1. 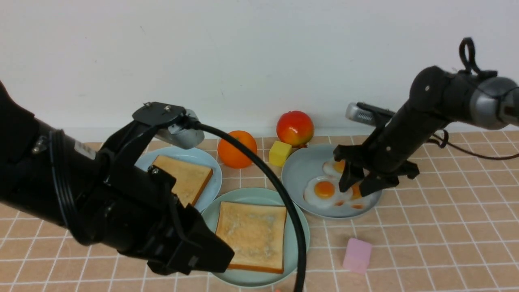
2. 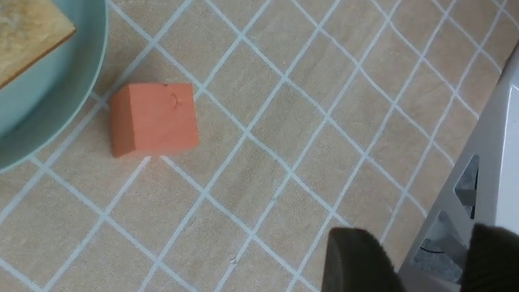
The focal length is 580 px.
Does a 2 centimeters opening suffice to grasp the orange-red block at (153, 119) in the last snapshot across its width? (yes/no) No.
